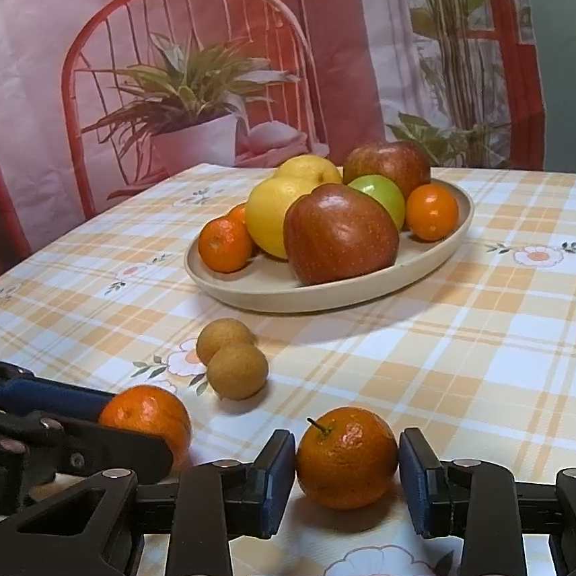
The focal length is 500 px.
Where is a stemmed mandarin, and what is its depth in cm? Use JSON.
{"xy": [347, 457], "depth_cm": 13.8}
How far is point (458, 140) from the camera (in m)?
0.930
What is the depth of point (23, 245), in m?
0.690
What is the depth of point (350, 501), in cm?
14.4
